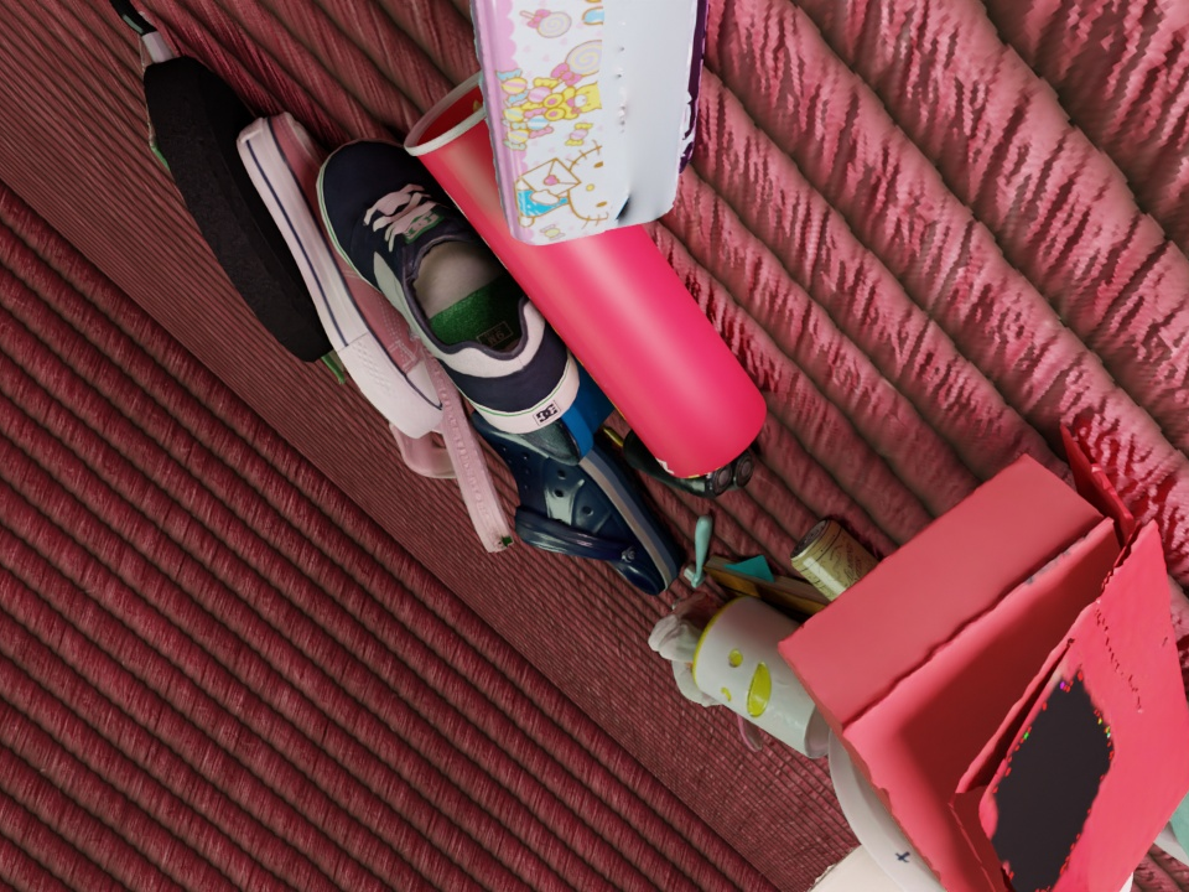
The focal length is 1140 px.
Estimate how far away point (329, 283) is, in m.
0.750
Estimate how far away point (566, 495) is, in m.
0.889
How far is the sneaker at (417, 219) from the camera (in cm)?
63.0
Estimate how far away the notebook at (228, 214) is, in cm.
88.1
